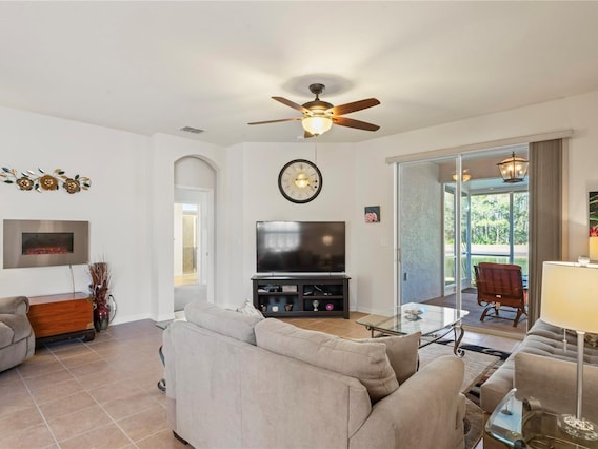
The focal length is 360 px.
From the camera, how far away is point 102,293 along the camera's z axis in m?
4.73

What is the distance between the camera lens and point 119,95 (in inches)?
150

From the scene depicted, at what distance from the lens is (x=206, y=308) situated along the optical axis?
7.35 ft

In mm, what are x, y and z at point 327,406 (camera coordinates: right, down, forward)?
(115, 726, 1432)

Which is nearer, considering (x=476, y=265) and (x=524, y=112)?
(x=524, y=112)

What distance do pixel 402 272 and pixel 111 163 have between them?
4586 millimetres

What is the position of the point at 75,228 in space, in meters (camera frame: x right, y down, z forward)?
(-2.95, 0.05, 4.74)

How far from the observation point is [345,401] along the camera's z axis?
1.38 metres

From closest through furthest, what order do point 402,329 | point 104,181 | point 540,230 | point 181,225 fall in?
point 402,329
point 540,230
point 104,181
point 181,225

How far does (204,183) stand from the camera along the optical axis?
20.2 feet

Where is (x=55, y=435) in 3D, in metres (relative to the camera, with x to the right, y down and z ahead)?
(-1.62, 1.40, 2.39)

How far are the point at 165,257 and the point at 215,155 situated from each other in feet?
6.08

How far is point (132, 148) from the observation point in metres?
5.29

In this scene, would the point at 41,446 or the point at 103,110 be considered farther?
the point at 103,110

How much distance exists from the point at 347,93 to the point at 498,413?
3073mm

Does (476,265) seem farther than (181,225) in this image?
No

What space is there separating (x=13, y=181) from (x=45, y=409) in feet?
9.48

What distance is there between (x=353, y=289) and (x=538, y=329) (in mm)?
3005

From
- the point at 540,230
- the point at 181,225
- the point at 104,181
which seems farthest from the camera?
the point at 181,225

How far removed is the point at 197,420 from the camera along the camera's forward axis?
2.10 meters

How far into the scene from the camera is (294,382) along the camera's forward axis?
1549 mm

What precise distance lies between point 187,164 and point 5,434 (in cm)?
425

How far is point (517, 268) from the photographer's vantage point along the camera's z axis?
452cm
